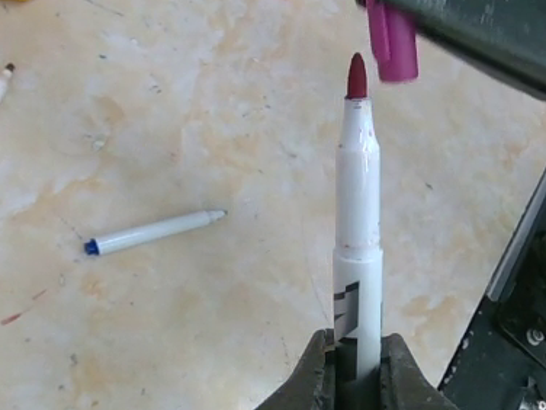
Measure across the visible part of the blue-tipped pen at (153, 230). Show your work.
Actual size: about 8.5 cm
Opposite edges: (84, 250), (225, 211)
Size in pixels = sqrt((225 - 84)^2 + (250 - 211)^2) = 146 px
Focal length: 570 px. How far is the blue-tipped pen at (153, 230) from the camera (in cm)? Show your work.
Depth = focal length * actual size / size in pixels = 570 * 8.5 / 146 = 33.2 cm
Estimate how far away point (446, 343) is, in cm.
41.0
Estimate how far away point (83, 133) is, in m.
0.33
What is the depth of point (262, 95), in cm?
40.3
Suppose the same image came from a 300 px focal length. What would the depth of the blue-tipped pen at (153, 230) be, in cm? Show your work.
Depth = focal length * actual size / size in pixels = 300 * 8.5 / 146 = 17.5 cm
